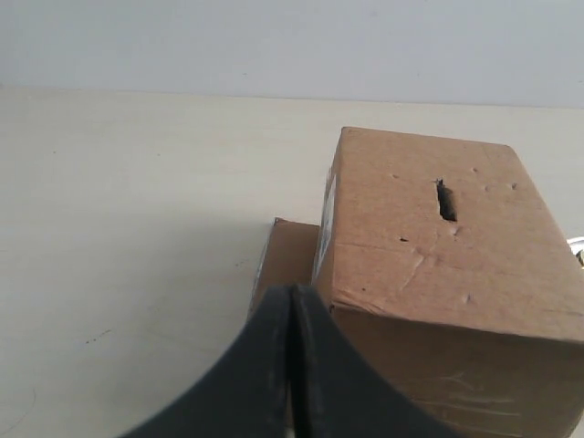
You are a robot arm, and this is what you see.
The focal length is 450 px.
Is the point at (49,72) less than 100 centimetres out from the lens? Yes.
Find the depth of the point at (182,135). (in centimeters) 55.9 centimetres.
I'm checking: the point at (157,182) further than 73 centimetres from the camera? No.
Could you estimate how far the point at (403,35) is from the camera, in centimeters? 62.4 centimetres.
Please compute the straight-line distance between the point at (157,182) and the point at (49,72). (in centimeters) 30.1 centimetres.
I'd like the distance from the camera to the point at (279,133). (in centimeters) 57.9 centimetres.
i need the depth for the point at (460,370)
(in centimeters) 21.7 centimetres.
